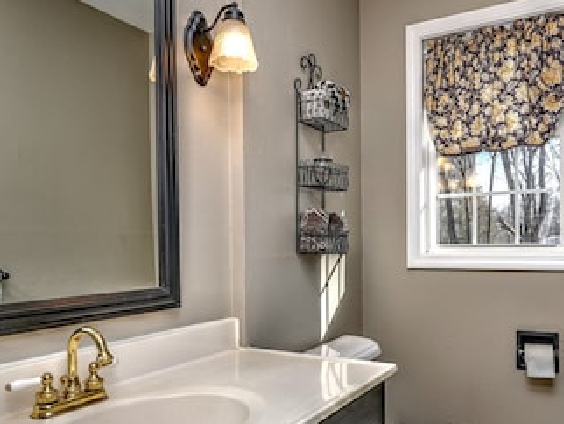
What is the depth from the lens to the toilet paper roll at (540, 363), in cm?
201.8
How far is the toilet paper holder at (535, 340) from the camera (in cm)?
206.2
